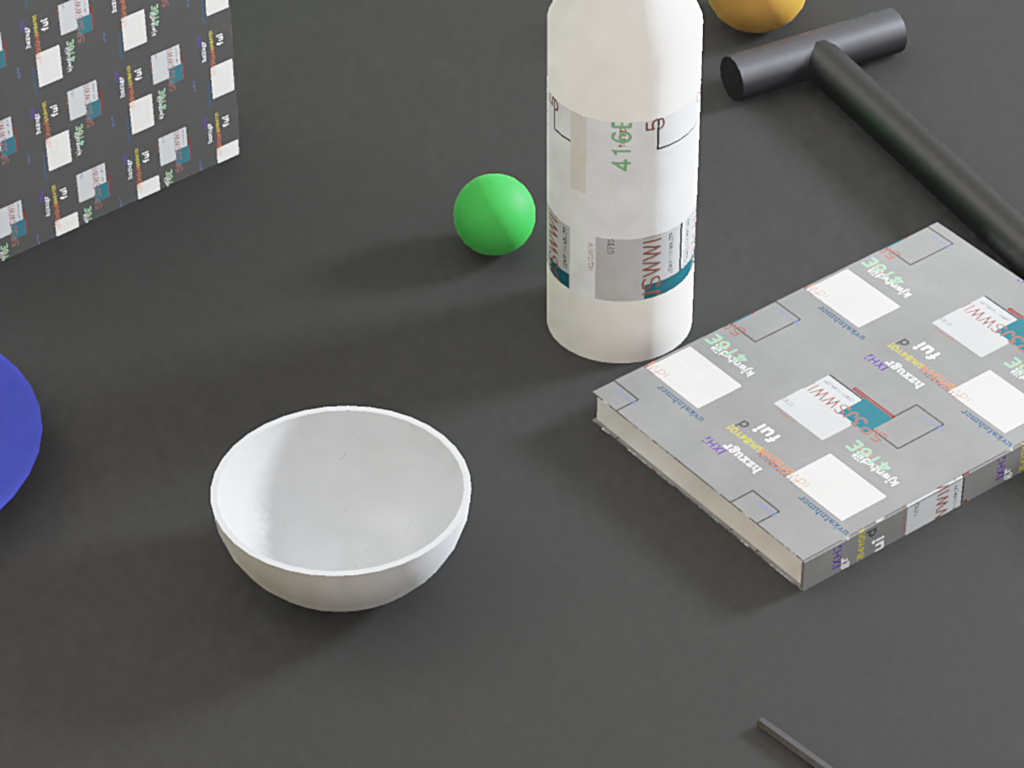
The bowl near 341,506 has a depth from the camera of 160 centimeters.
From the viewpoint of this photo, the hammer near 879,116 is 183 centimeters away.
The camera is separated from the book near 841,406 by 163 centimeters.
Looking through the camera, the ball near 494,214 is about 174 centimeters away.
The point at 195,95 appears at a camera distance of 180 centimeters.
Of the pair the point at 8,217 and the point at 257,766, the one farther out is the point at 8,217.
